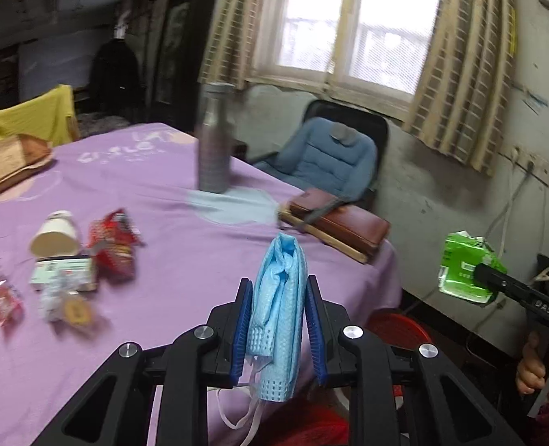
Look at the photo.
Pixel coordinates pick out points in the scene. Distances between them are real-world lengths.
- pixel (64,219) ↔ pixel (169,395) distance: 394 millimetres.
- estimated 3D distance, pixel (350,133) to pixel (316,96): 323 millimetres.
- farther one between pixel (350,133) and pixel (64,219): Pixel (350,133).
